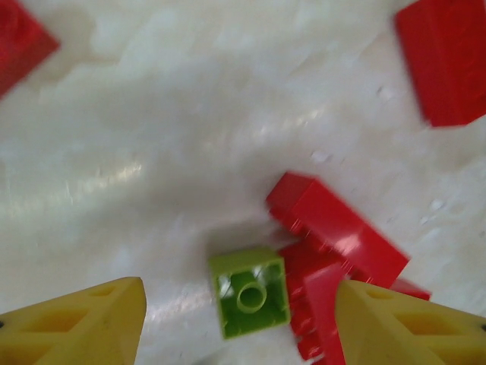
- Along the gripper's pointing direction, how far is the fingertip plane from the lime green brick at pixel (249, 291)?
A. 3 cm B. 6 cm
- A. 3 cm
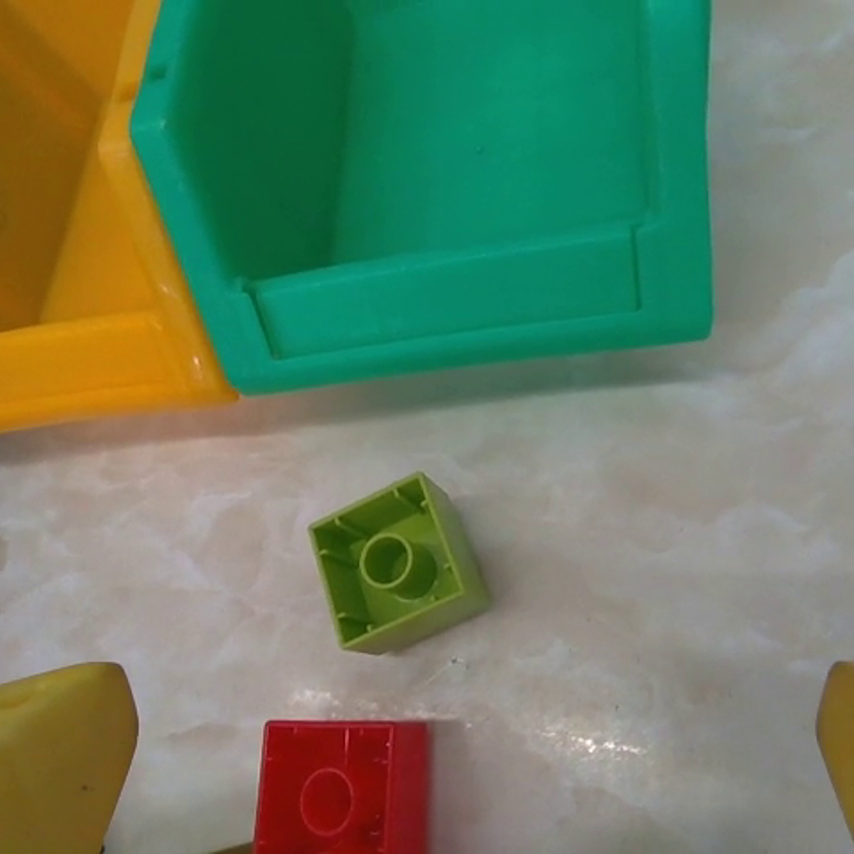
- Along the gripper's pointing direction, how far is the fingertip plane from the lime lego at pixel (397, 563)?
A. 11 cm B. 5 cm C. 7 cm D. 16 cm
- C. 7 cm
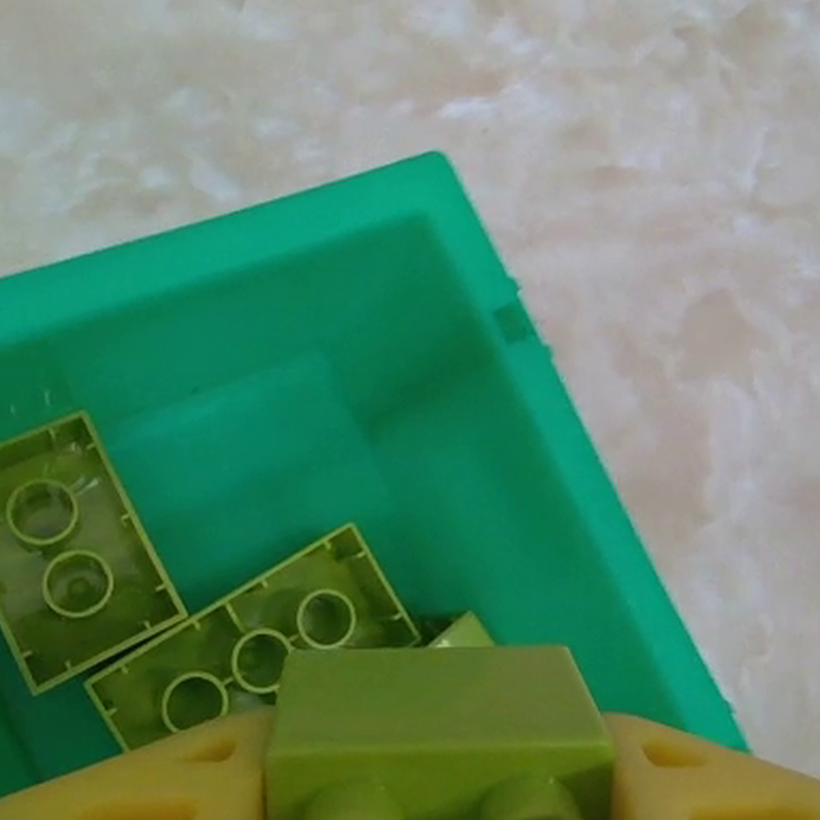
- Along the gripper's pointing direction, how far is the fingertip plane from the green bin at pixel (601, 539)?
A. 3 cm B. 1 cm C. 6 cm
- C. 6 cm
